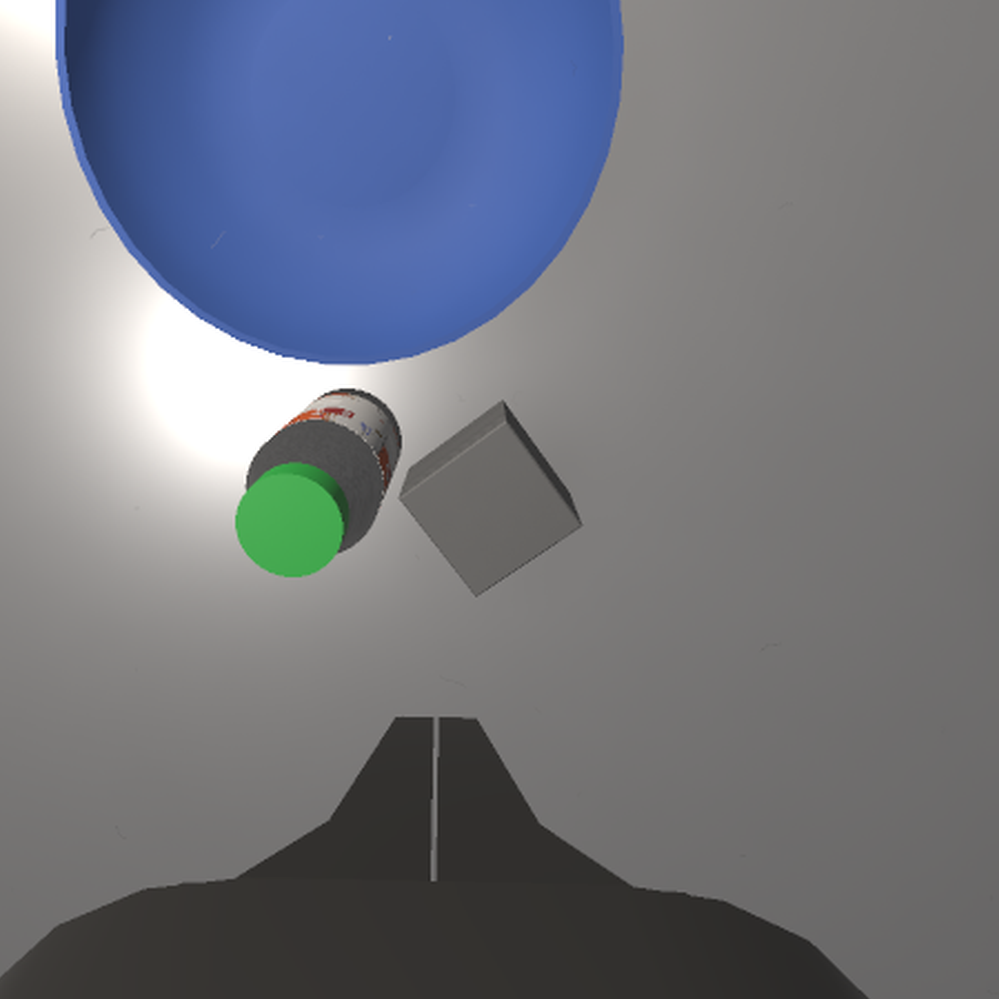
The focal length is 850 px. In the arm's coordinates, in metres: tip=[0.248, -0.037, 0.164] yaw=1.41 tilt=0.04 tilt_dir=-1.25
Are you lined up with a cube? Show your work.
Cube: pixel (489, 500)
Where the gripper would land: (460, 462)
Gap right in the image ≈ 0.010 m
Gap up in the image ≈ -0.014 m
Image right, in the arm's axes = (cos(yaw), sin(yaw)) = (cos(1.41), sin(1.41)) = (0.160, 0.987)
Image up, in the arm's axes = (-sin(yaw), cos(yaw)) = (-0.987, 0.160)
Move = gap right · image right + gap up · image up = 0.010 · (0.160, 0.987) + (-0.014) · (-0.987, 0.160) = (0.015, 0.008) m
Goal = tip + move = (0.248, -0.037) + (0.015, 0.008) = (0.263, -0.029) m
Length of the move = √(0.015² + 0.008²) = 0.017 m
Lined up (within 0.02 m)? 0.017 < 0.02, so yes
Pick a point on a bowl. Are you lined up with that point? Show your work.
Bowl: pixel (340, 123)
Where the gripper would land: (460, 462)
Gap right in the image ≈ -0.046 m
Gap up in the image ≈ 0.112 m
Image right, in the arm's axes = (cos(yaw), sin(yaw)) = (cos(1.41), sin(1.41)) = (0.160, 0.987)
Image up, in the arm's axes = (-sin(yaw), cos(yaw)) = (-0.987, 0.160)
Move = gap right · image right + gap up · image up = -0.046 · (0.160, 0.987) + 0.112 · (-0.987, 0.160) = (-0.118, -0.027) m
Goal = tip + move = (0.248, -0.037) + (-0.118, -0.027) = (0.130, -0.064) m
Length of the move = √((-0.118)² + (-0.027)²) = 0.121 m
Lined up (within 0.02 m)? 0.121 ≥ 0.02, so no
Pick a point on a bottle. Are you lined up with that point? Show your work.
Bottle: pixel (318, 482)
Where the gripper would land: (460, 462)
Gap right in the image ≈ -0.038 m
Gap up in the image ≈ 0.009 m (as if seen from straight overhead; perspective puts the point's pixel below the landing spot)
Image right, in the arm's axes = (cos(yaw), sin(yaw)) = (cos(1.41), sin(1.41)) = (0.160, 0.987)
Image up, in the arm's axes = (-sin(yaw), cos(yaw)) = (-0.987, 0.160)
Move = gap right · image right + gap up · image up = -0.038 · (0.160, 0.987) + 0.009 · (-0.987, 0.160) = (-0.015, -0.036) m
Goal = tip + move = (0.248, -0.037) + (-0.015, -0.036) = (0.233, -0.073) m
Length of the move = √((-0.015)² + (-0.036)²) = 0.039 m
Lined up (within 0.02 m)? 0.039 ≥ 0.02, so no
